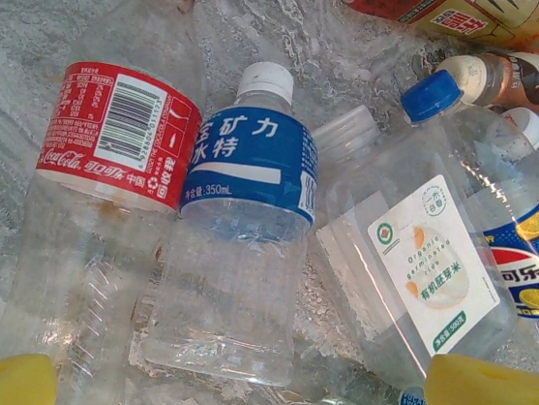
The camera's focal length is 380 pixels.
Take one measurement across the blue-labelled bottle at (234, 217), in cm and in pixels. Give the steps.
True span: about 5.8 cm
Edge pixels: (181, 208), (308, 230)
Apparent span = sqrt((308 - 181)^2 + (230 - 208)^2) = 129 px
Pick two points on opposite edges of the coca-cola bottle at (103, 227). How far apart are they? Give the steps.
True span: about 6.9 cm
Edge pixels: (24, 206), (159, 243)
Apparent span = sqrt((159 - 24)^2 + (243 - 206)^2) = 140 px
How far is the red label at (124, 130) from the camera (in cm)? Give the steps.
True span: about 5.7 cm
Edge pixels: (54, 110), (192, 150)
Apparent span = sqrt((192 - 54)^2 + (150 - 110)^2) = 144 px
Depth = focal length * true span / apparent span = 380 * 5.7 / 144 = 15.0 cm
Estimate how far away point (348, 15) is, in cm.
25.0
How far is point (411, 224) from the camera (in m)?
0.20
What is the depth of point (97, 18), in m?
0.20
